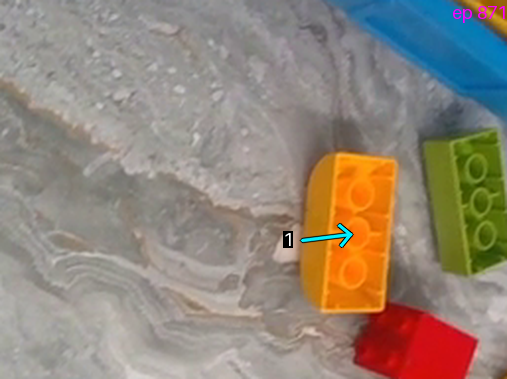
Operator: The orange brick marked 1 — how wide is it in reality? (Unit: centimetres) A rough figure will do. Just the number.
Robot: 4
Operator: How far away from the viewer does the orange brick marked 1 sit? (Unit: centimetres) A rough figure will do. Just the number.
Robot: 32
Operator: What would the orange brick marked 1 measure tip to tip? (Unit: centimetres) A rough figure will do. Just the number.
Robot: 7
